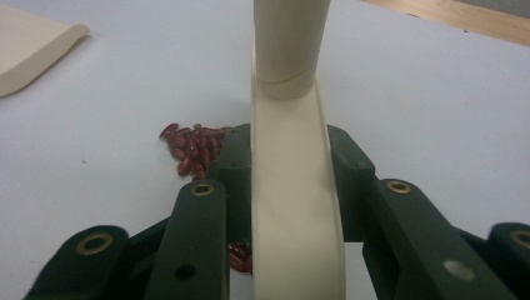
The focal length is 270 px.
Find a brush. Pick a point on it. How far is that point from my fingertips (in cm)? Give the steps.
Where the fingertips would meet: pixel (286, 165), depth ≈ 11.2 cm
Brush: pixel (294, 188), depth ≈ 7.9 cm
Ahead = object depth - fingertip depth = 7.9 - 11.2 = -3.3 cm
Right of the fingertips ≈ 0.0 cm
Down from the fingertips ≈ 0.5 cm
Total distance = √(ahead² + right² + down²) = √((-3.3)² + 0.0² + 0.5²) = 3.3 cm
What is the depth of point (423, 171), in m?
0.188
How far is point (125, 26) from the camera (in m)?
0.259
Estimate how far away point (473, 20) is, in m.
0.315
